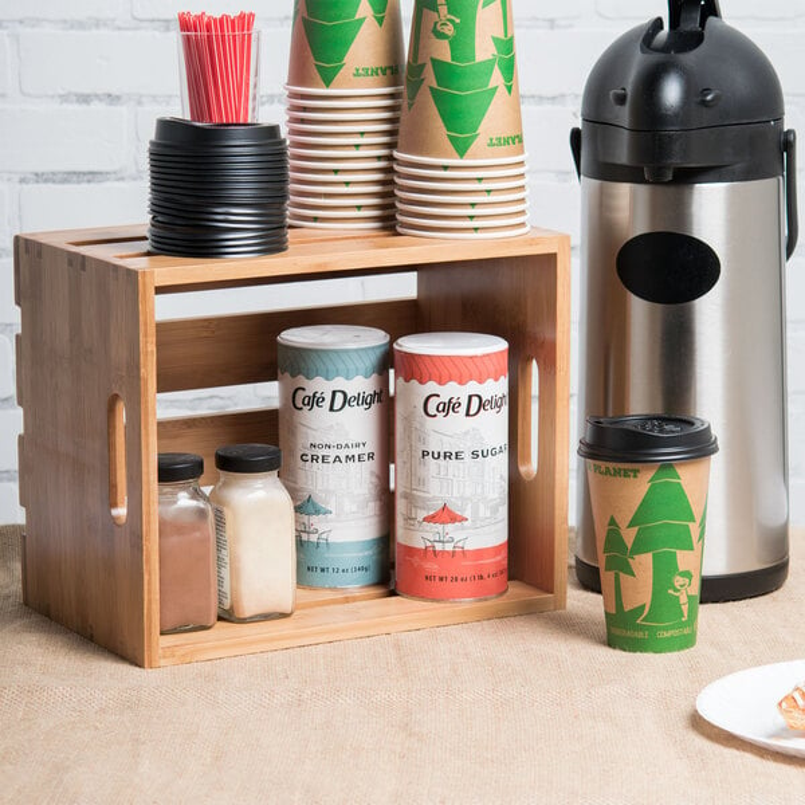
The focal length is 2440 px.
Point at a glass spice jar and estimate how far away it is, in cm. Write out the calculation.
Location: (185, 546)
Edges: (180, 454), (189, 631)
Size in pixels = sqrt((189 - 180)^2 + (631 - 454)^2) = 177 px
True size: about 11.8 cm
Distance from the camera = focal length * true size / size in pixels = 2440 * 11.8 / 177 = 162.7 cm
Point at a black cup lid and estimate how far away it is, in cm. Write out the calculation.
Location: (647, 439)
Edges: (581, 439), (715, 439)
Size in pixels = 715 - 581 = 134 px
True size: about 8.8 cm
Distance from the camera = focal length * true size / size in pixels = 2440 * 8.8 / 134 = 160.2 cm
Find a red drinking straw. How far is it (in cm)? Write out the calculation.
Location: (218, 65)
Edges: (213, 16), (222, 122)
Size in pixels = sqrt((222 - 213)^2 + (122 - 16)^2) = 106 px
True size: about 7.1 cm
Distance from the camera = focal length * true size / size in pixels = 2440 * 7.1 / 106 = 163.4 cm
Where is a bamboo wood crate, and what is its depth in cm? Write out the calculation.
Location: (148, 356)
Edges: (19, 448), (566, 376)
Size in pixels = sqrt((566 - 19)^2 + (448 - 376)^2) = 552 px
True size: about 38.1 cm
Distance from the camera = focal length * true size / size in pixels = 2440 * 38.1 / 552 = 168.4 cm
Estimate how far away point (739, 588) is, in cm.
175.3
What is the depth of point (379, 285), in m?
2.212
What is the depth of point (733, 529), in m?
1.745
